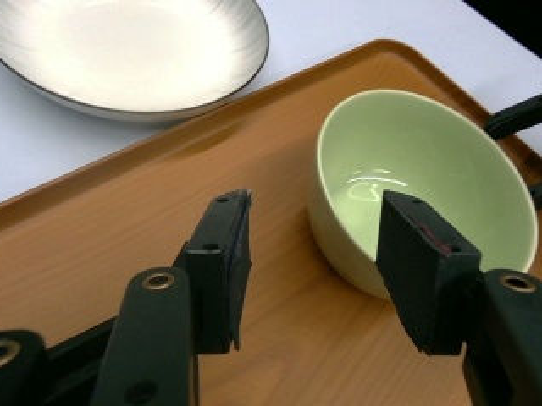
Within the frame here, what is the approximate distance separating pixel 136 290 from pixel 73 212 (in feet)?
0.504

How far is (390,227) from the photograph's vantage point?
3.70 inches

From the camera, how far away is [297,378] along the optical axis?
0.183 m

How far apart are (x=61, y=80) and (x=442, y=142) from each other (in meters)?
0.242

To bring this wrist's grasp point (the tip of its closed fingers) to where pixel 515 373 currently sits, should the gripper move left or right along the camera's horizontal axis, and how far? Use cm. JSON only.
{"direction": "right", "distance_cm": 2.4}

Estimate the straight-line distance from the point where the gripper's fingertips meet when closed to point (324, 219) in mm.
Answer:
59

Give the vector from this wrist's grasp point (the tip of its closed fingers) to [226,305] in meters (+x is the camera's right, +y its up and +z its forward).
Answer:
(-0.021, -0.013, -0.038)

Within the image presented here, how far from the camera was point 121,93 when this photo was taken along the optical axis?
0.241 metres

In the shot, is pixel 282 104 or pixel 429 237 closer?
pixel 429 237

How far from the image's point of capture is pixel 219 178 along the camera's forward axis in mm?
230

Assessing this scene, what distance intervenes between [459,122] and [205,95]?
163mm

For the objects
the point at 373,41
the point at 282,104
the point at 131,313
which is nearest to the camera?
the point at 131,313

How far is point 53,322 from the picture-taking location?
0.169 metres

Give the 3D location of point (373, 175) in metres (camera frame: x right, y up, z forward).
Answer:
(0.069, 0.019, 0.245)

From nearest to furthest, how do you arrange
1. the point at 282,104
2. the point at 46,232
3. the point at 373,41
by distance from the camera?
1. the point at 46,232
2. the point at 282,104
3. the point at 373,41

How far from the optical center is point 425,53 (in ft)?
1.195

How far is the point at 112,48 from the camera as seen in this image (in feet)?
0.852

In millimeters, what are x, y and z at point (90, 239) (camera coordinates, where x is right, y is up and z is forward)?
(-93, -19, 192)

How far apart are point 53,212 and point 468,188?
0.783 feet

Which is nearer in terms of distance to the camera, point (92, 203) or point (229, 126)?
point (92, 203)

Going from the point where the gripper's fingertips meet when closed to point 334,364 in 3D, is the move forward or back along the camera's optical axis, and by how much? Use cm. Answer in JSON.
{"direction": "forward", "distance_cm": 7.7}

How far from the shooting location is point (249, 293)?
0.198 meters

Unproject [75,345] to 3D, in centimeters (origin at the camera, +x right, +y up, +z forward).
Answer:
(-3.4, -2.5, 6.4)

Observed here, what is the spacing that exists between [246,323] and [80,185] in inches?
4.58

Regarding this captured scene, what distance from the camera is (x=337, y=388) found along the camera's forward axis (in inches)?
7.27

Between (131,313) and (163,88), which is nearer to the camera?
(131,313)

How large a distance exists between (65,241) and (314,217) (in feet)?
0.417
